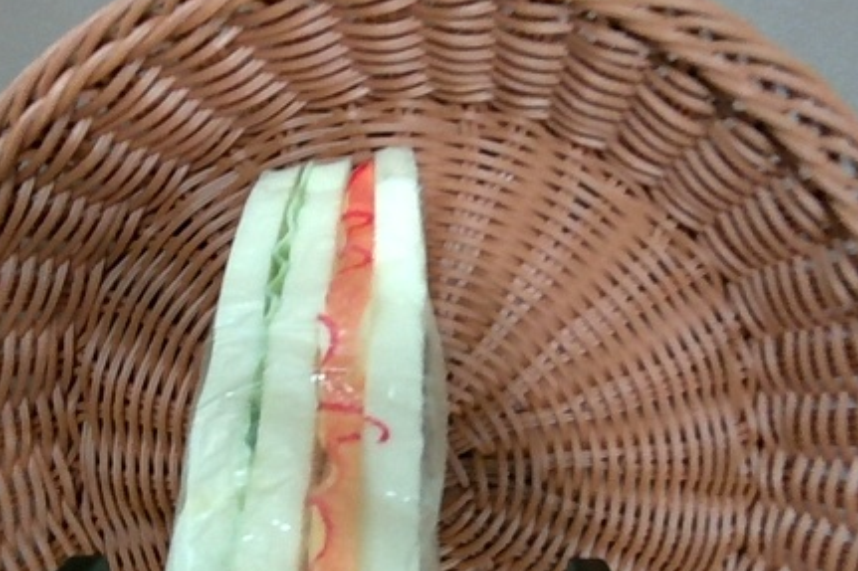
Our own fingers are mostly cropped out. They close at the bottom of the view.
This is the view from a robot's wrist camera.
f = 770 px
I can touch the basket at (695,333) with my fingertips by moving 10.1 centimetres right, 3.7 centimetres up and 7.6 centimetres forward.
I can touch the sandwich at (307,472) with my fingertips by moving 0.7 centimetres left, 2.4 centimetres up and 0.5 centimetres back.
